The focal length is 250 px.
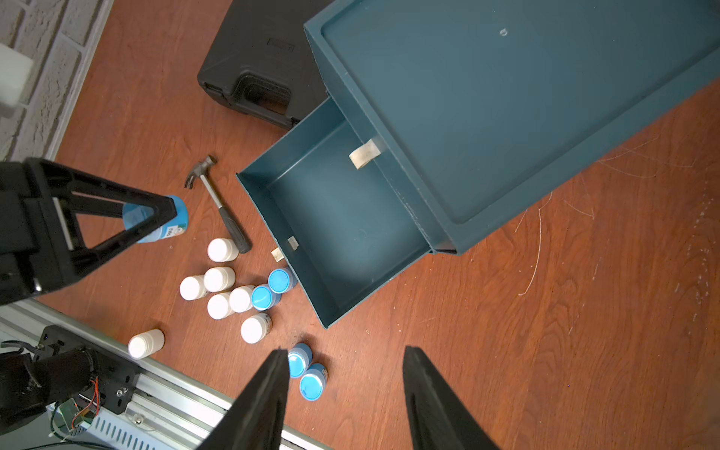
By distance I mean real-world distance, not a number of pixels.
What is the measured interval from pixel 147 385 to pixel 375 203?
0.452 m

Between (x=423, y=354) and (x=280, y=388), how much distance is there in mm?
49

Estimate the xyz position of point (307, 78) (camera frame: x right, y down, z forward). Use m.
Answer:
(-0.059, -0.185, 0.350)

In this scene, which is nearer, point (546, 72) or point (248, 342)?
point (546, 72)

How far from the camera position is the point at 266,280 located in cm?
39.5

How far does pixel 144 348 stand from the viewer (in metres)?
0.378

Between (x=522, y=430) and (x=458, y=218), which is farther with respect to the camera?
(x=522, y=430)

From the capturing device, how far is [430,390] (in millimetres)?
75

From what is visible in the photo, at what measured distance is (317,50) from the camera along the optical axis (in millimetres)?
186

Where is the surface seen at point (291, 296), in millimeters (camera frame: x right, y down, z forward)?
(-90, 106, 387)

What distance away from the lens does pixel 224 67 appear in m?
0.370

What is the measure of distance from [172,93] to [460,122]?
1.698 ft

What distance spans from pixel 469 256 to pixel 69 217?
16.14 inches

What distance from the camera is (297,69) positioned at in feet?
1.154

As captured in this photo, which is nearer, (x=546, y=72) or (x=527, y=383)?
(x=546, y=72)

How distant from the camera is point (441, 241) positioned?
173 millimetres

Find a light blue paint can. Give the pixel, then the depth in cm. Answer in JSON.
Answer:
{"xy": [177, 218], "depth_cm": 21.6}

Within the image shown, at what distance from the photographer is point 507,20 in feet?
0.539
